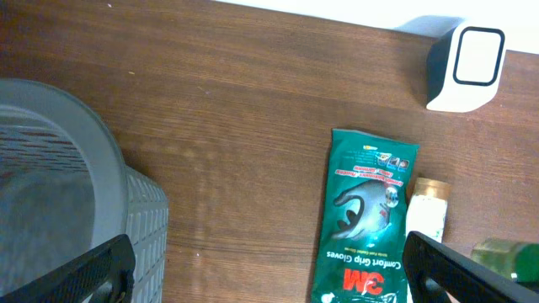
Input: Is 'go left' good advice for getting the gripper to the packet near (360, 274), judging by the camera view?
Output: No
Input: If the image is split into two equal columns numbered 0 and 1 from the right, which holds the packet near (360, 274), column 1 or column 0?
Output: Column 0
